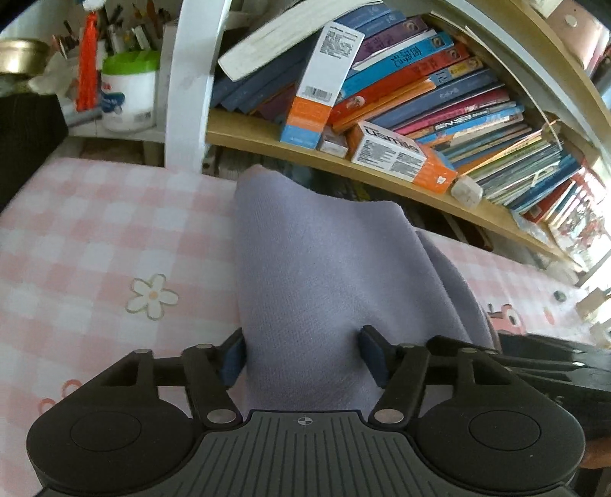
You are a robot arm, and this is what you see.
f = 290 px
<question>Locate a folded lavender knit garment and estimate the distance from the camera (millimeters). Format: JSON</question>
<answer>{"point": [316, 267], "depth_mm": 151}</answer>
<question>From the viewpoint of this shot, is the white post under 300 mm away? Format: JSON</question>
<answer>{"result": true}</answer>
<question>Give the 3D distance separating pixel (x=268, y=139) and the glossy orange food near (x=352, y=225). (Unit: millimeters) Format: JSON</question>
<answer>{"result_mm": null}</answer>
